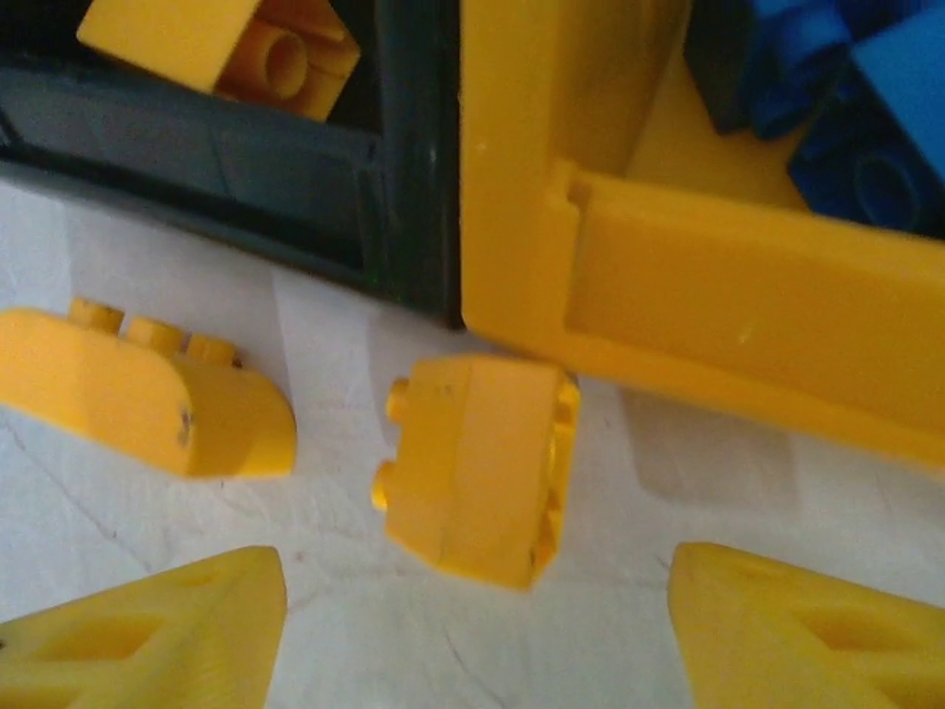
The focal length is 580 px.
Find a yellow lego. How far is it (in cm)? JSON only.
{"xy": [474, 491], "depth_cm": 8.1}
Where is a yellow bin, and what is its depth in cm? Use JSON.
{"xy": [644, 250], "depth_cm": 6.6}
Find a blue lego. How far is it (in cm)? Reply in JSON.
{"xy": [867, 166], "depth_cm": 8.3}
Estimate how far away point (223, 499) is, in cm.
12.8
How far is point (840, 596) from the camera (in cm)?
7.0
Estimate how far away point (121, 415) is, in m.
0.100
